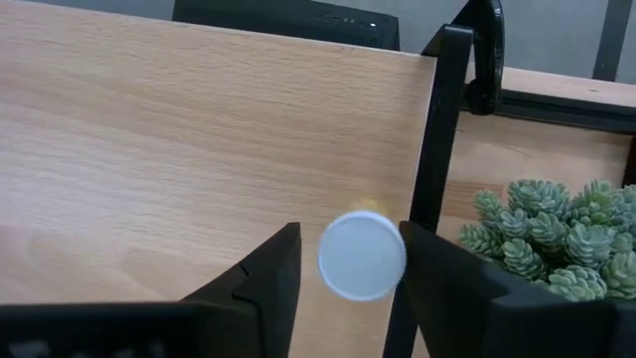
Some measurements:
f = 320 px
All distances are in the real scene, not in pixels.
<question>How far is the spot at x=235, y=327 located from the spot at x=304, y=255? Reply in plain English.</question>
<answer>The vector from the spot at x=235, y=327 to the spot at x=304, y=255 has a length of 11.2 centimeters.</answer>
<question>Depth reading at the spot at x=405, y=193? Reply in plain English.</question>
<answer>The spot at x=405, y=193 lies at roughly 15.3 centimeters from the camera.</answer>
<question>I'm wondering how far the spot at x=390, y=156 is from the spot at x=84, y=169. Reply in plain English.</question>
<answer>The vector from the spot at x=84, y=169 to the spot at x=390, y=156 has a length of 15.2 centimeters.</answer>
<question>Give me the depth of the spot at x=390, y=156. Reply in plain English.</question>
<answer>The spot at x=390, y=156 lies at roughly 15.2 centimeters from the camera.</answer>
